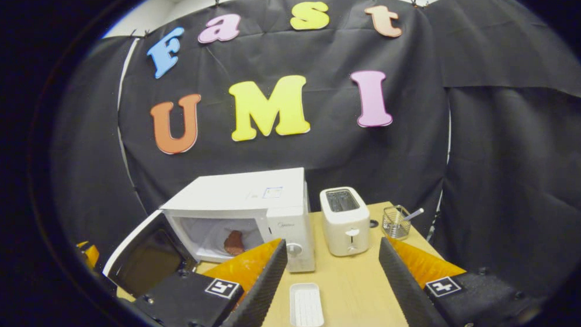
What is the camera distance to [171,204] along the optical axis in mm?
448

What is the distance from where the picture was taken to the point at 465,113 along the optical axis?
1.892ft

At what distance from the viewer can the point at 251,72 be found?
765 mm

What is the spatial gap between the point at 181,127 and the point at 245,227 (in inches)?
23.74

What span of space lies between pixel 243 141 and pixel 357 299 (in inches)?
31.30

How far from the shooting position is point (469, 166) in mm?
605

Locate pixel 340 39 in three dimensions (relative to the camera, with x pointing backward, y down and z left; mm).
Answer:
(-692, -684, -200)

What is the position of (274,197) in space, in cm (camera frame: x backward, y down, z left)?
(-43.6, 8.9, 4.0)

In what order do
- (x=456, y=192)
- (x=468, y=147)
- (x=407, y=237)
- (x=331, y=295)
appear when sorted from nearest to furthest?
(x=331, y=295)
(x=407, y=237)
(x=468, y=147)
(x=456, y=192)

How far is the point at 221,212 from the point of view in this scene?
15.93 inches

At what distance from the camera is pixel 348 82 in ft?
2.472

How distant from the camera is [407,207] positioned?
859 millimetres

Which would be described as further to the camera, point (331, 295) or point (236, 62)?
point (236, 62)

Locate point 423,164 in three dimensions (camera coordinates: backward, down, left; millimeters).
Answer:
(-790, 4, -682)

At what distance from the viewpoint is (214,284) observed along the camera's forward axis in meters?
0.068

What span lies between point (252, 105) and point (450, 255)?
1.531 meters

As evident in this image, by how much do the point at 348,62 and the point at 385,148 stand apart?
504mm

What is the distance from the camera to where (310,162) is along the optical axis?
2.746ft

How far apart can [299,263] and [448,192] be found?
99.0 centimetres

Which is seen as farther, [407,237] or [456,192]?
[456,192]

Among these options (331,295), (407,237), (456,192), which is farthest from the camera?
(456,192)

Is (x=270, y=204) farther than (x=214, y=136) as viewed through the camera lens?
No

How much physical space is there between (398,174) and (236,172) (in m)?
0.798
